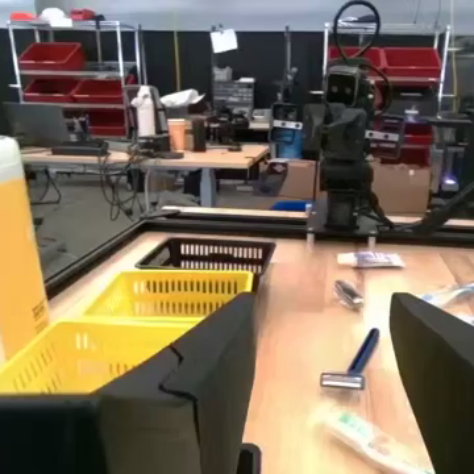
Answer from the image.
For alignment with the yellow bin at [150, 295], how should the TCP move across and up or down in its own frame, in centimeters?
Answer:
Move the gripper 16.9cm left and 17.0cm down.
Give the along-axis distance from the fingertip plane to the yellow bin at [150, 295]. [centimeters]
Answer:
The yellow bin at [150, 295]: 34.0cm.
